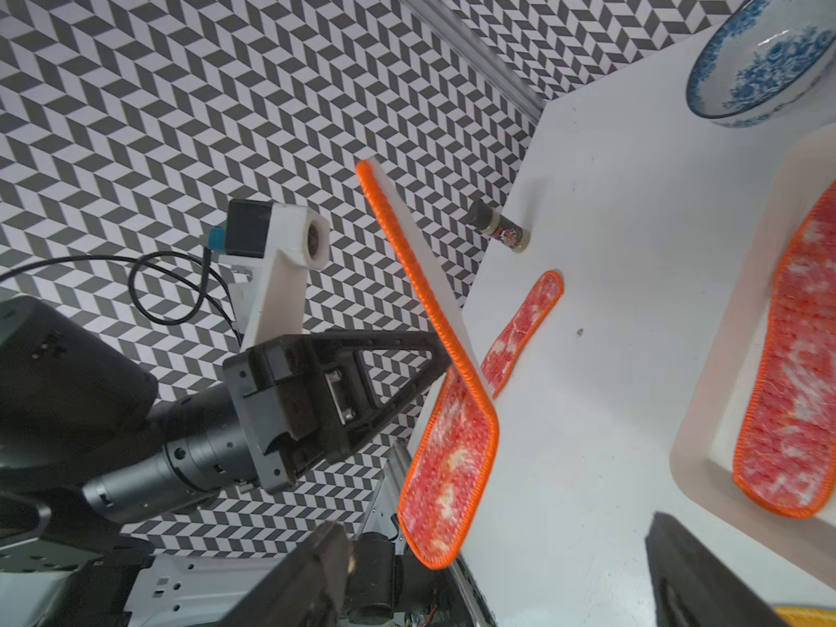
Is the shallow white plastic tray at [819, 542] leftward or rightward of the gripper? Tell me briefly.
Should be right.
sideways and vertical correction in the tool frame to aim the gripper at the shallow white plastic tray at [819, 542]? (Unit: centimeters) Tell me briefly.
You'd move 21.1 cm right and 11.8 cm down.
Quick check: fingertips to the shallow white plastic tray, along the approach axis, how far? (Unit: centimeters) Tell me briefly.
Approximately 7.8 cm.
